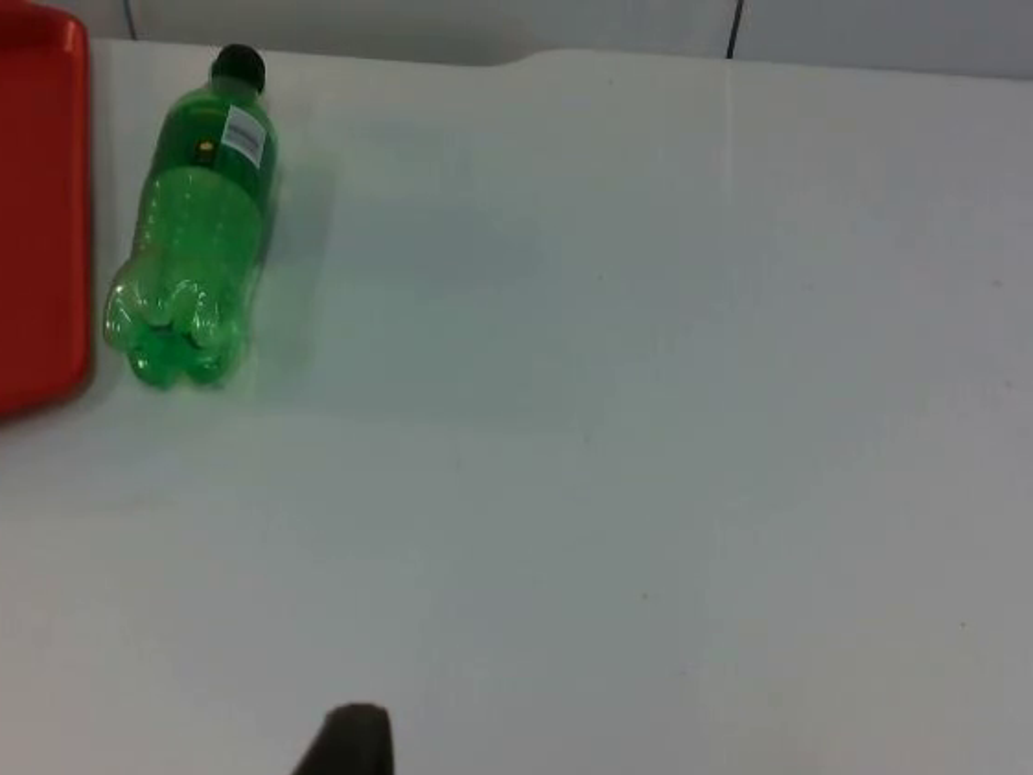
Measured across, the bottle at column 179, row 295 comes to 0.06 m.
